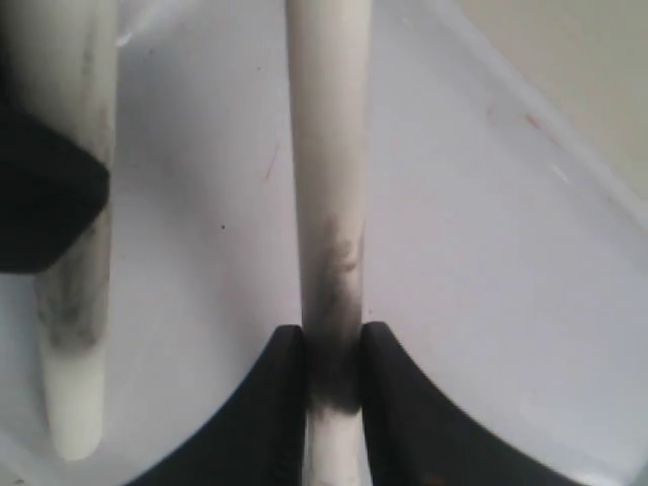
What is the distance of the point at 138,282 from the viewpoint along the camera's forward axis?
6.21 inches

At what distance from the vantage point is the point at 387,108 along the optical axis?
0.167 m

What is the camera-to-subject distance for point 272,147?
16.3cm

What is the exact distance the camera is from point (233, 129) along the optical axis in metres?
0.161

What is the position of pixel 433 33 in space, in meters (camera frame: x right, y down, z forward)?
(0.037, -0.064, 0.169)

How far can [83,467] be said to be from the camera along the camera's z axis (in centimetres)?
15.6

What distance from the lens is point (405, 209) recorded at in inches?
6.60

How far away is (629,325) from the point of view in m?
0.178

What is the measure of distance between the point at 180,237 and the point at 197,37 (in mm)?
64

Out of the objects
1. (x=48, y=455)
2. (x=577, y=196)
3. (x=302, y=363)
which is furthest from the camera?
(x=577, y=196)

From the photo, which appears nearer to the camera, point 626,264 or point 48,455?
point 48,455

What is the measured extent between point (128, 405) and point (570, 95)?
181 millimetres

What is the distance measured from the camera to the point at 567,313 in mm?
175

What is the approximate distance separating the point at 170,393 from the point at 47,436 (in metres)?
0.038

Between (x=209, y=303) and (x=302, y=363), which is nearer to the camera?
(x=302, y=363)

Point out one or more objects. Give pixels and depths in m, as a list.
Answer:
- tray floor (486, 252): 0.171 m

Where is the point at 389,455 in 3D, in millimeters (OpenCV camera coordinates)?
(10, 36, 78)

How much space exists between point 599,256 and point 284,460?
5.75 inches
